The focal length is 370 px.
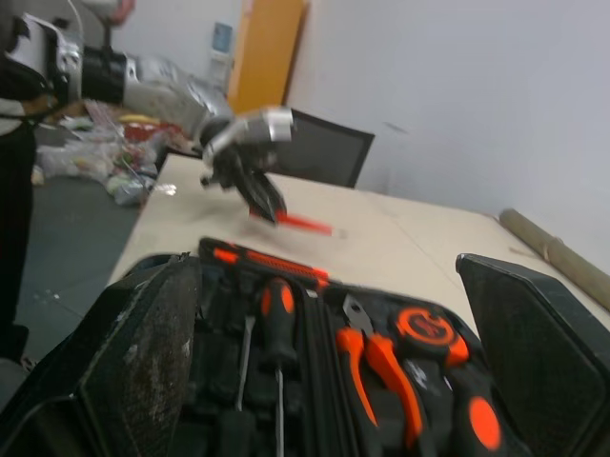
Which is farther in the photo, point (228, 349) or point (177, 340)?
point (228, 349)

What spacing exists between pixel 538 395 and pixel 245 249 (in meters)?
0.326

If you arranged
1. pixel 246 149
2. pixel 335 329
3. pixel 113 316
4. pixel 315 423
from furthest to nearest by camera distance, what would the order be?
pixel 246 149 → pixel 335 329 → pixel 315 423 → pixel 113 316

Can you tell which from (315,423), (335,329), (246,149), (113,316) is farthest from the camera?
(246,149)

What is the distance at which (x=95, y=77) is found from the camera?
358mm

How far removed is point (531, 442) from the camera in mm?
68

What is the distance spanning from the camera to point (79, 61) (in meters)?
0.346

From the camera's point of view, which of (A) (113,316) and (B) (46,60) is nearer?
(A) (113,316)

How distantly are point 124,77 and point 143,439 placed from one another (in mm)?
391

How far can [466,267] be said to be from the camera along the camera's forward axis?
9.9 cm

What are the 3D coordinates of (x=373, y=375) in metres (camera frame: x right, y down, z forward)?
(0.049, 0.106, 0.267)

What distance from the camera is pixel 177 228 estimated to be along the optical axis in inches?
16.53

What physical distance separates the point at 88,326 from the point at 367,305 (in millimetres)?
288

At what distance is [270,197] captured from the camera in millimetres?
430

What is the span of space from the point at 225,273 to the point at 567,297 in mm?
278

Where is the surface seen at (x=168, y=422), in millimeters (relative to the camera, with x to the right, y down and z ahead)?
(-26, 37, 70)

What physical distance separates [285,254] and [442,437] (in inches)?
9.74

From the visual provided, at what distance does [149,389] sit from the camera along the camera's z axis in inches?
2.52

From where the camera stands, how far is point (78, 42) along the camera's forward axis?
1.150 ft

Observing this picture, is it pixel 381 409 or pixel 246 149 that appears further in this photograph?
pixel 246 149

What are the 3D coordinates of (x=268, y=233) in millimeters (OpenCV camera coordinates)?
(-45, 6, 462)

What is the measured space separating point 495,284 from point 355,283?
33.3 cm

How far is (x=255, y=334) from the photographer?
0.868 ft
